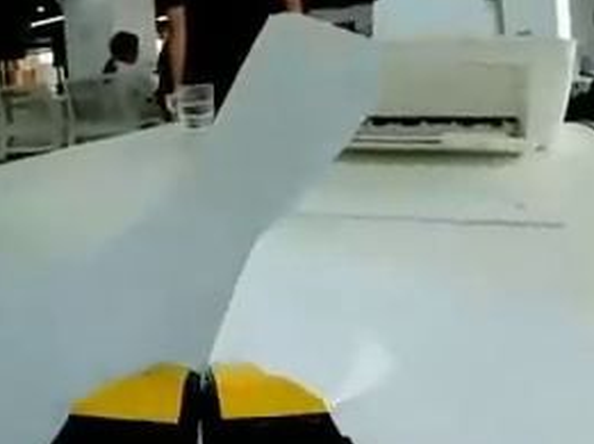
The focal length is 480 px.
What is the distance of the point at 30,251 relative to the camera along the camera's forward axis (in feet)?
0.99

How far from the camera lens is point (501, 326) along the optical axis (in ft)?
0.67

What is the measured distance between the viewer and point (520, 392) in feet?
0.52

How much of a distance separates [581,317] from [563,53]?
1.418 feet

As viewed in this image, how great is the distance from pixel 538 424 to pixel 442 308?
9.1cm

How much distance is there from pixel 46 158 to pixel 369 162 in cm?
52.1

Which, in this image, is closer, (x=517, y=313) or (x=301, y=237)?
(x=517, y=313)

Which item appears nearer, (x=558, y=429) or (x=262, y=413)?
(x=262, y=413)

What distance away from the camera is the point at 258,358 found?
0.19 metres

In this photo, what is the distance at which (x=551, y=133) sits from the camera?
22.45 inches

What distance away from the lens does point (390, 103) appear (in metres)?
0.65

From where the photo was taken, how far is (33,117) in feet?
10.31

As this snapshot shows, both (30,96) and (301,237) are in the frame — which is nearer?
(301,237)

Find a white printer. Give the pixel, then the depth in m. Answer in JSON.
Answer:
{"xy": [469, 87], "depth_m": 0.601}

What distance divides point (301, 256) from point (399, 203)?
0.14 meters

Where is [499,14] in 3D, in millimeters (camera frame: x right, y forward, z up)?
(2397, 4731, 2188)

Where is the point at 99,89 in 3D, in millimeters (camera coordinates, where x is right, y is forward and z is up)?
(-1264, 2812, 841)

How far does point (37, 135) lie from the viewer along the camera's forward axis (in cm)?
313.5
